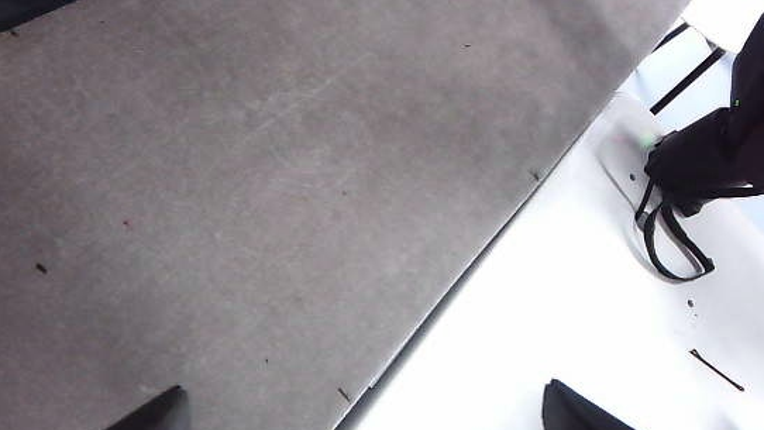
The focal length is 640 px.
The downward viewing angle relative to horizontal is 54 deg.
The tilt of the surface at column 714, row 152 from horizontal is 79 deg.
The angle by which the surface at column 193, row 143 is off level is 0 deg.
